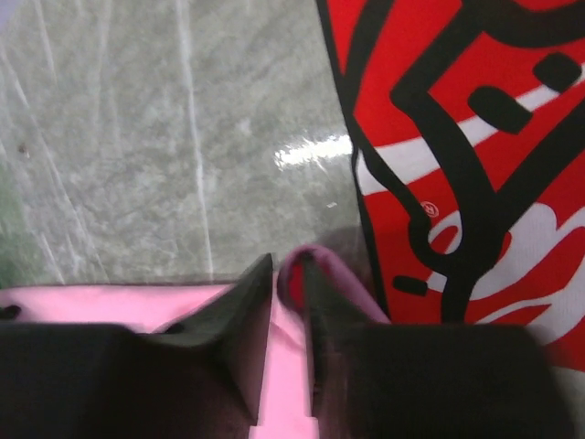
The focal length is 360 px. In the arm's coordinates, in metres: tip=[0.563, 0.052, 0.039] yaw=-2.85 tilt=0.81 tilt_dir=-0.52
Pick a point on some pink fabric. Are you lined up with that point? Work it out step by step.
Pink fabric: pixel (144, 308)
Going straight down, the gripper lands at: (311, 248)
Offset right in the picture: about -0.152 m
Offset up in the picture: about -0.086 m
Picture right, in the arm's axes = (cos(yaw), sin(yaw)) = (cos(-2.85), sin(-2.85)) = (-0.958, -0.287)
Picture up, in the arm's axes = (-sin(yaw), cos(yaw)) = (0.287, -0.958)
Move = offset right * picture right + offset up * picture up = -0.152 * (-0.958, -0.287) + (-0.086) * (0.287, -0.958) = (0.121, 0.126) m
Goal = tip + move = (0.563, 0.052) + (0.121, 0.126) = (0.684, 0.178) m
Length of the move = sqrt(0.121^2 + 0.126^2) = 0.175 m
Lined up (within 0.02 m)? 0.175 >= 0.02, so no
